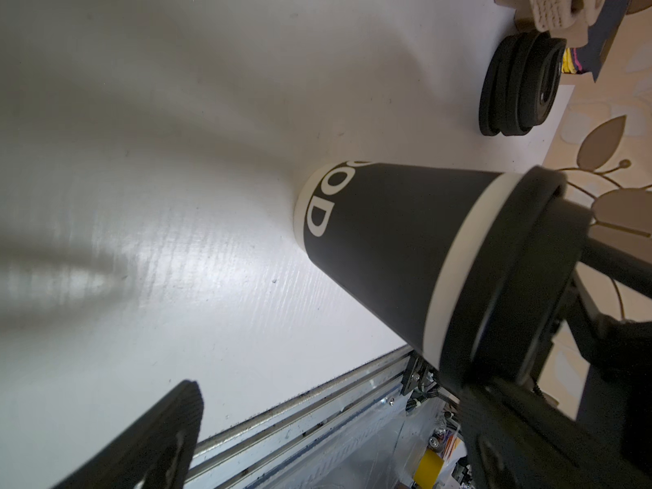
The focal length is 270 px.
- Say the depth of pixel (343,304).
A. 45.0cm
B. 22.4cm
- B. 22.4cm
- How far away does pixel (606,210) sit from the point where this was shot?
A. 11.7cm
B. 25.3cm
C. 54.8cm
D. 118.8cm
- C. 54.8cm
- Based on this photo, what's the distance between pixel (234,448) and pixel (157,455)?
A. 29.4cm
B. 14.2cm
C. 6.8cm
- B. 14.2cm
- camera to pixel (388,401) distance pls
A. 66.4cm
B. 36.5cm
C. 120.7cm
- B. 36.5cm
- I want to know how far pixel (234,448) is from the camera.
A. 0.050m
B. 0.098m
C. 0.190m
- C. 0.190m
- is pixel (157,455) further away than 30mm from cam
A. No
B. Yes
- B. Yes
